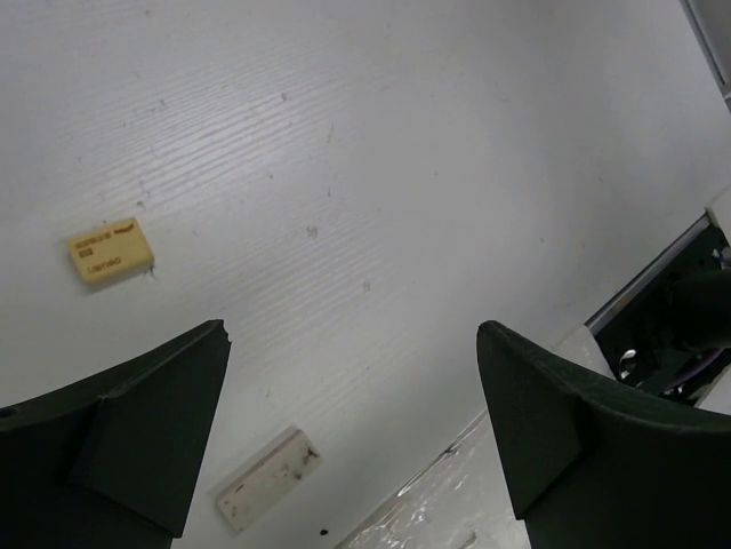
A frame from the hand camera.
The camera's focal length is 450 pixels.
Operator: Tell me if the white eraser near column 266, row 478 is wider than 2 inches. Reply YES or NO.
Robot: NO
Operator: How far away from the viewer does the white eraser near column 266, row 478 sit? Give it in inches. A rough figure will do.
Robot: 9 inches
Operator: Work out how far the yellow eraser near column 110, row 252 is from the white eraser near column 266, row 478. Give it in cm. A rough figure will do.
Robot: 14 centimetres
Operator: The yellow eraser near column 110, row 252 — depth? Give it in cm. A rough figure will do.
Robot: 21 centimetres
